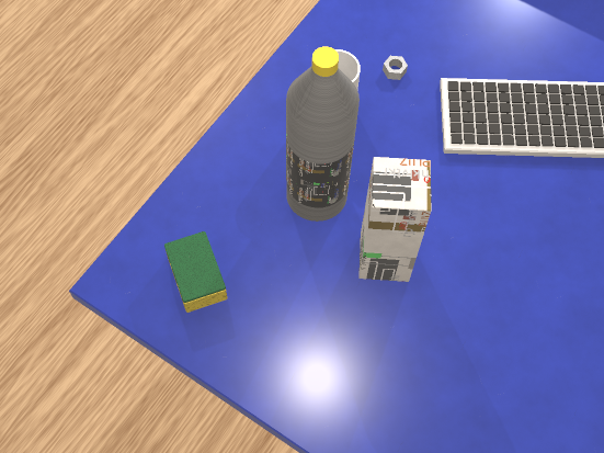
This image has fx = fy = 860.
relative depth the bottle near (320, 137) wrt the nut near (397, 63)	-31.2 centimetres
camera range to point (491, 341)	114.5 centimetres
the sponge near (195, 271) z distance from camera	114.1 centimetres
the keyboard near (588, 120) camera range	129.1 centimetres
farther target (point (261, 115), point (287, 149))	Point (261, 115)
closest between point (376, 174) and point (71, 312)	Point (376, 174)
